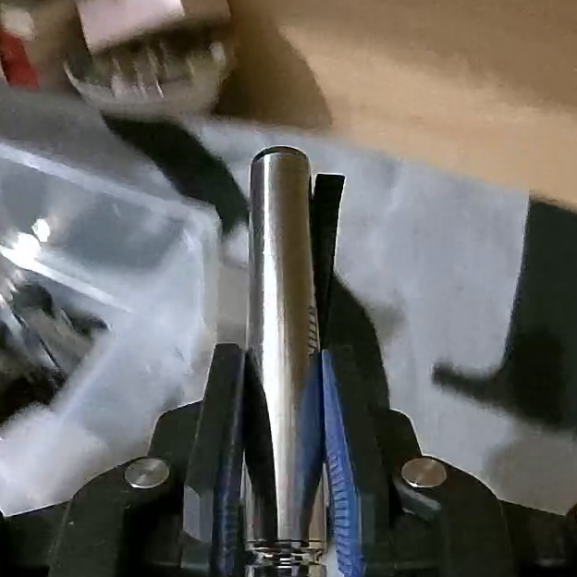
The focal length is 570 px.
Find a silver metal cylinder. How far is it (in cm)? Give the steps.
Position in the image: (283, 395)
Endpoints: (249, 364), (317, 362)
Size in pixels = sqrt((317 - 249)^2 + (364 - 362)^2) = 68 px
Physical size ≈ 1.4 cm
Depth = focal length * physical size / size in pixels = 570 * 1.4 / 68 = 11.7 cm
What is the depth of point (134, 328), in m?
0.166
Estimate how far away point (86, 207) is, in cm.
21.5
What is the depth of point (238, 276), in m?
0.275
